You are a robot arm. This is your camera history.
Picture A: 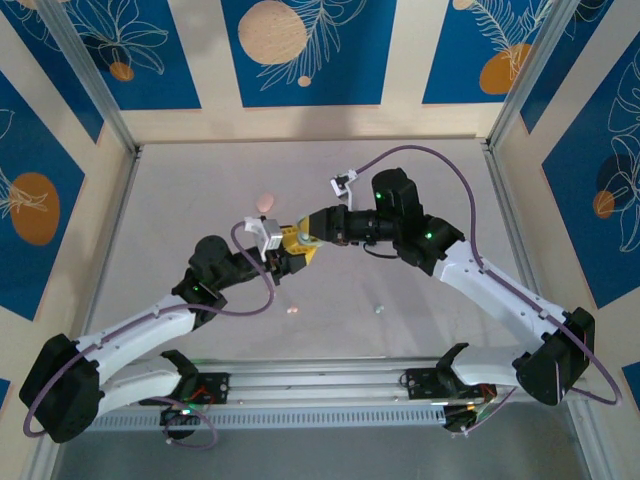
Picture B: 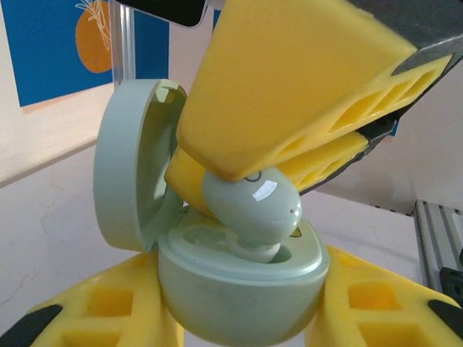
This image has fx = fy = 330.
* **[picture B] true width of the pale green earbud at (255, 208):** 1.6 centimetres
